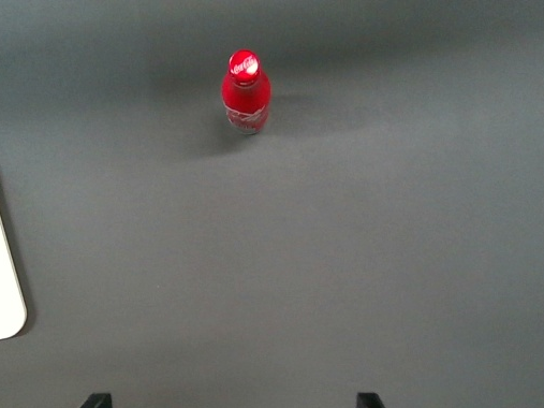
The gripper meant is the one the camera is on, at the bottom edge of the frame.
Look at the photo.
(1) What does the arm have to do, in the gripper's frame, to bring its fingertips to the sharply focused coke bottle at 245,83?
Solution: Left: 0.1 cm, up: 18.1 cm, forward: 23.8 cm.
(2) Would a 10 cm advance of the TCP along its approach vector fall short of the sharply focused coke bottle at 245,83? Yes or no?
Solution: Yes.
